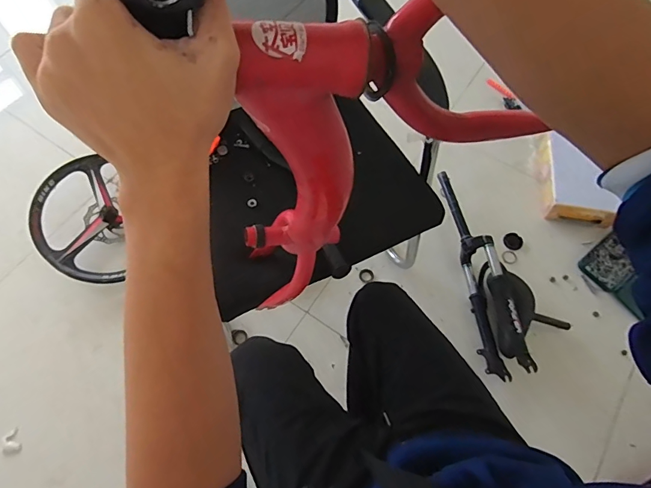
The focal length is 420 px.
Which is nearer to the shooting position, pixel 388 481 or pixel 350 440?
pixel 388 481

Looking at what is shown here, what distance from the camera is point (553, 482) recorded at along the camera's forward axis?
48.4cm

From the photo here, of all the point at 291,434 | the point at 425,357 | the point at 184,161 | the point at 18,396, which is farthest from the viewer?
the point at 18,396

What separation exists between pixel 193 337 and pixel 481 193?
1.223m

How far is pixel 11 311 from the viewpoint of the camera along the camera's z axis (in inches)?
44.29

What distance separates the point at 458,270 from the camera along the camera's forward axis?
1.243 metres

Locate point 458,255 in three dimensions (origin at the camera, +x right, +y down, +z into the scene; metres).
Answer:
(0.389, 0.035, 1.247)

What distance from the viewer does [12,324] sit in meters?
1.113

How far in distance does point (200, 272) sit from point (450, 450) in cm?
43.0

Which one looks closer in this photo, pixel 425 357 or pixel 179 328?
pixel 179 328

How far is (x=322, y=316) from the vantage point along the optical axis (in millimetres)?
1162

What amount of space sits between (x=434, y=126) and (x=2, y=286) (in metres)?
1.319

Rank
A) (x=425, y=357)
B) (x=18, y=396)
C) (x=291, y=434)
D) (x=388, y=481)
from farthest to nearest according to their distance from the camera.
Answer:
1. (x=18, y=396)
2. (x=425, y=357)
3. (x=291, y=434)
4. (x=388, y=481)

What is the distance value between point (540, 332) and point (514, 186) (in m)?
0.434

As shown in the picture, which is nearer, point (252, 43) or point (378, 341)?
point (252, 43)

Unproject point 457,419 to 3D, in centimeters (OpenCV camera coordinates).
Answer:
(18.9, 25.3, 61.3)

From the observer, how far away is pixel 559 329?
3.740 ft

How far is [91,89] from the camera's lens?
0.670ft

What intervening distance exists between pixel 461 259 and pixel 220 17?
112.7 cm

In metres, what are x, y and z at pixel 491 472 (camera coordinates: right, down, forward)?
(0.186, 0.257, 0.481)

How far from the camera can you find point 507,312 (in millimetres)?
1054

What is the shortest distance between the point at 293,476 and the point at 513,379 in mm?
738

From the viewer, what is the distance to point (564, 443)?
101.4 cm
